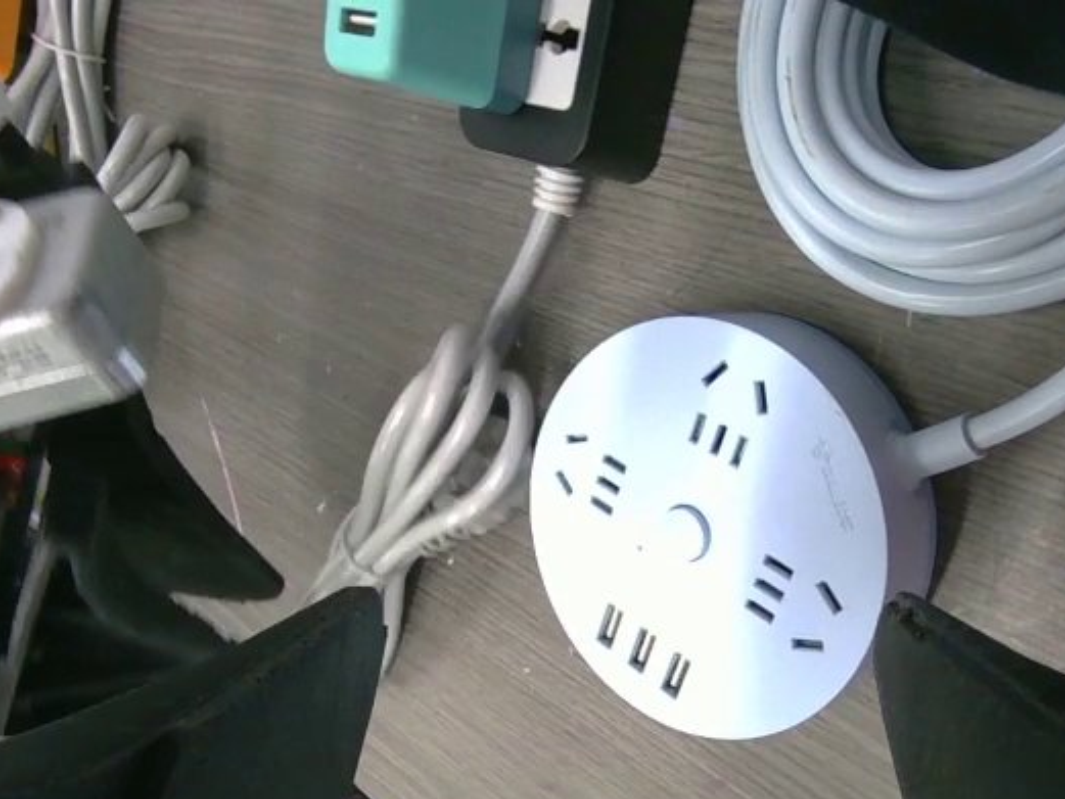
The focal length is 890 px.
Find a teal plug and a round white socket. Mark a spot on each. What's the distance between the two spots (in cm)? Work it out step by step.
Teal plug: at (448, 50), depth ≈ 20.5 cm
Round white socket: at (730, 505), depth ≈ 21.3 cm
Difference in the image plane ≈ 12.6 cm
Depth difference = 21.3 - 20.5 = 0.8 cm
Straight-line distance = √(difference in the image plane² + depth difference²) = √(12.6² + 0.8²) = 12.6 cm
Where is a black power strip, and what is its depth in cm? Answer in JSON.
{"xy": [597, 137], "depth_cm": 22.6}
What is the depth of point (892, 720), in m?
0.139
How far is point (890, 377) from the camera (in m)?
0.217
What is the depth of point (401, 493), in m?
0.267
